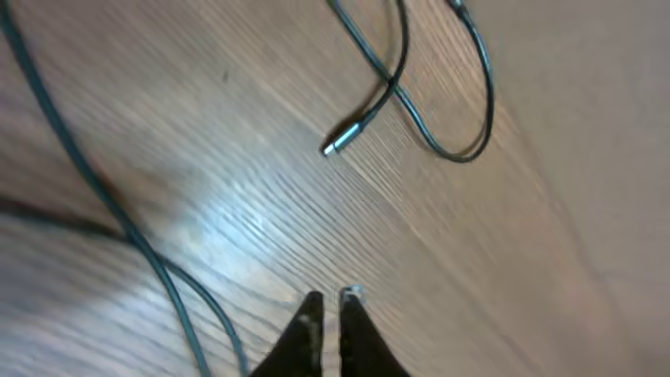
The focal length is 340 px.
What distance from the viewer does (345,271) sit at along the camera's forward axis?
23.6 cm

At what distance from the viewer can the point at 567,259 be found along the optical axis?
415 mm

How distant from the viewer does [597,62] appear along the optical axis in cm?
25.2

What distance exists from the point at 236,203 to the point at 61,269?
0.08 metres

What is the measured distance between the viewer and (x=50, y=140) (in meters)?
0.15

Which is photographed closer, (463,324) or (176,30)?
(176,30)

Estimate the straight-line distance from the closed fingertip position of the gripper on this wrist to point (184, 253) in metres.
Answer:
0.12

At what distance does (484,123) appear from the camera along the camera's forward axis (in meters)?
0.31

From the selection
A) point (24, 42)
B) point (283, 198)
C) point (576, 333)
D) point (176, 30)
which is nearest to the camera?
point (24, 42)

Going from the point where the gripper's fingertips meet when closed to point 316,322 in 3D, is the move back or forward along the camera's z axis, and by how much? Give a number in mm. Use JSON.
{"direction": "back", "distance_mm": 20}

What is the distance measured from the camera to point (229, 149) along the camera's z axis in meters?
0.19

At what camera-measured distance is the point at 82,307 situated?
0.515 ft

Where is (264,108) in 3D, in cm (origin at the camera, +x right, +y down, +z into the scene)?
(-4.2, -4.7, 19.6)

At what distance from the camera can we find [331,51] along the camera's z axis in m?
0.22

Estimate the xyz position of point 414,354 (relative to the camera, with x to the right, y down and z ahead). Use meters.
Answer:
(0.064, 0.137, 0.280)

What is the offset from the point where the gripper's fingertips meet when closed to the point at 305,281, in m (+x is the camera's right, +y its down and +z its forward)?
(-0.019, 0.025, 0.124)

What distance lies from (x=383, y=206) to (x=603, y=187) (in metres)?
0.26

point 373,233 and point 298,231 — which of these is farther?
point 373,233

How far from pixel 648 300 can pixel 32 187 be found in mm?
659

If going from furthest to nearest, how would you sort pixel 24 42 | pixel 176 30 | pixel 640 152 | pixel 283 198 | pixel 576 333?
pixel 576 333, pixel 640 152, pixel 283 198, pixel 176 30, pixel 24 42

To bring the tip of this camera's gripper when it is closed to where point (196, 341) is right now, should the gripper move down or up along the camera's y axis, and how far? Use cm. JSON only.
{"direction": "down", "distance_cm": 5.0}

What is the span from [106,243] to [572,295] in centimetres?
50.3

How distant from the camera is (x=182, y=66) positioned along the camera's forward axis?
172 millimetres

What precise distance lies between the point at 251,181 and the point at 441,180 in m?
0.16

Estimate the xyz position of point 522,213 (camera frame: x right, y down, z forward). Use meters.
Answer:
(0.194, 0.025, 0.352)

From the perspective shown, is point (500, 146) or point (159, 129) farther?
point (500, 146)
